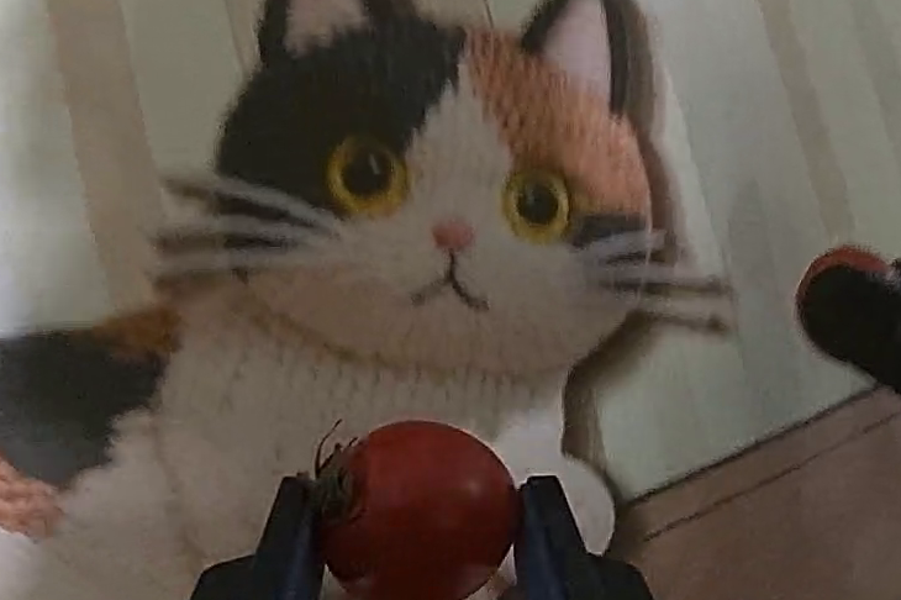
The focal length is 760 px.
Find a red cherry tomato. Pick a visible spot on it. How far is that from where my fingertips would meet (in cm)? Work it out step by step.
Where the fingertips would meet: at (413, 497), depth ~ 13.1 cm
Red cherry tomato: at (419, 505), depth ~ 10.2 cm
Ahead = object depth - fingertip depth = 10.2 - 13.1 = -2.9 cm
Right of the fingertips ~ 0.1 cm
Down from the fingertips ~ -0.6 cm
Straight-line distance = sqrt(ahead**2 + right**2 + down**2) = sqrt((-2.9)**2 + 0.1**2 + (-0.6)**2) = 3.0 cm
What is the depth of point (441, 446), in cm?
10.8
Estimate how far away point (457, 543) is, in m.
0.10
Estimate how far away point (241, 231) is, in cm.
15.3
